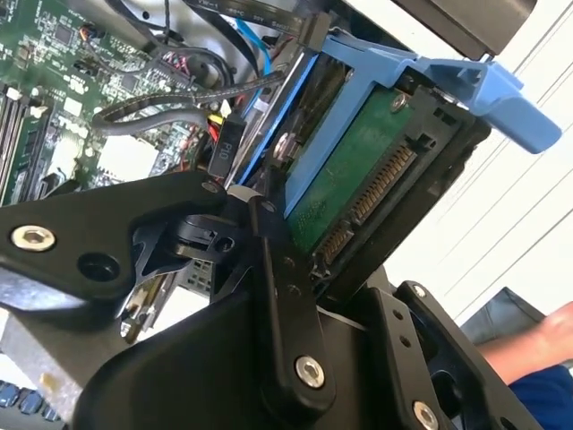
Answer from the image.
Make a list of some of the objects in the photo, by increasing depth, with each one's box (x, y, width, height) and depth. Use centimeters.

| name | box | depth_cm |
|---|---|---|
| black plastic part | [0, 172, 227, 156] | 7.0 |
| black plastic part | [320, 90, 171, 222] | 8.6 |
| black plastic part | [298, 13, 34, 40] | 13.3 |
| black cable | [91, 72, 194, 63] | 15.2 |
| black plastic part | [393, 0, 143, 60] | 15.3 |
| black cable | [83, 38, 79, 37] | 29.6 |
| black plastic part | [73, 59, 27, 18] | 30.1 |
| green motherboard | [0, 0, 191, 205] | 30.8 |

